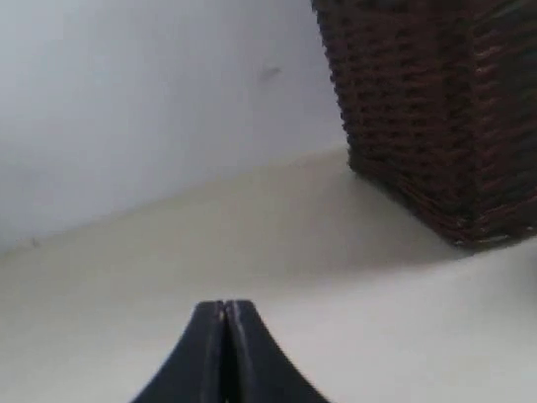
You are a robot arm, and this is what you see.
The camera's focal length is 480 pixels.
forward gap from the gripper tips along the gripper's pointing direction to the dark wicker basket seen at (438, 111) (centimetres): 30
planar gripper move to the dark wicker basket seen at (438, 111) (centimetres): 18 right; 1 up
